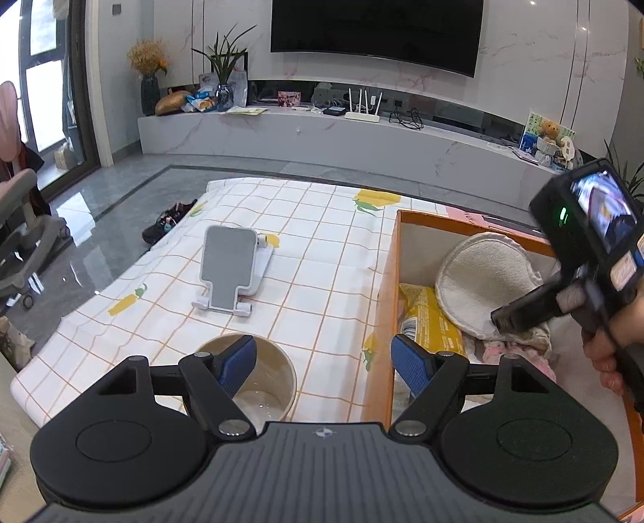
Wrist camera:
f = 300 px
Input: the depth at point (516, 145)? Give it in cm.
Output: Roughly 148.5 cm from the viewpoint.
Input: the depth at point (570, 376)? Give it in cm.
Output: Roughly 20.9 cm from the viewpoint.
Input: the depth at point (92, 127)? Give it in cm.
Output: Roughly 153.7 cm from the viewpoint.
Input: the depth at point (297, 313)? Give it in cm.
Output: Roughly 31.6 cm from the viewpoint.
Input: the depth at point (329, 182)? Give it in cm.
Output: Roughly 149.9 cm from the viewpoint.
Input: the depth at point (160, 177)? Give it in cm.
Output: Roughly 152.1 cm from the viewpoint.
